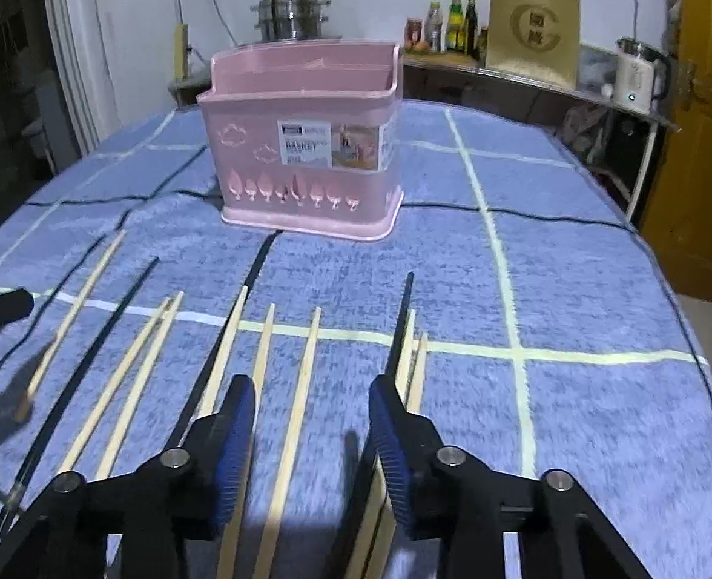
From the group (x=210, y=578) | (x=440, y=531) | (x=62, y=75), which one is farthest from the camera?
(x=62, y=75)

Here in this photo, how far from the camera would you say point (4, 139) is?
195.8cm

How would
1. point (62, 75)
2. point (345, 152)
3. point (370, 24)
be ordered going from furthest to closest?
point (370, 24)
point (62, 75)
point (345, 152)

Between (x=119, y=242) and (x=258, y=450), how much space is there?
0.232 metres

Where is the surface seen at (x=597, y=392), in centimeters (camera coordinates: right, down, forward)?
(13.9, 5.6, 17.3)

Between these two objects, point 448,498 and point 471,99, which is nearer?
point 448,498

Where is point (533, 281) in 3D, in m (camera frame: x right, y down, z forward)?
(0.124, -0.006, 0.239)

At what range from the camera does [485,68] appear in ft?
3.162

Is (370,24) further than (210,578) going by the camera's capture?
Yes

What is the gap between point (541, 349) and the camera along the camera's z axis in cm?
19.7

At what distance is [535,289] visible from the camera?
23.3cm

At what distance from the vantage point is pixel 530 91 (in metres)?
1.246

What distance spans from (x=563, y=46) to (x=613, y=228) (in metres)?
0.938

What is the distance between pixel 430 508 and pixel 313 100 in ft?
0.748

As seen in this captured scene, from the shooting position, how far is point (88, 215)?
1.057 ft

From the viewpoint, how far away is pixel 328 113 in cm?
22.2

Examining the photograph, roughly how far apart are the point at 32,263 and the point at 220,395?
26.9 cm

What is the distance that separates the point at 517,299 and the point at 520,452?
0.345ft

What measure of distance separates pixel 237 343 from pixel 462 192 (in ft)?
0.812

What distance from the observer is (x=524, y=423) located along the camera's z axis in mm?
164

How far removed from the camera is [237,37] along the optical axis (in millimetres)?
1391

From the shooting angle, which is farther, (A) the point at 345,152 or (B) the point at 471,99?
(B) the point at 471,99

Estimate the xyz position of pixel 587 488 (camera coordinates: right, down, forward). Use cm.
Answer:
(11.4, 9.2, 13.3)
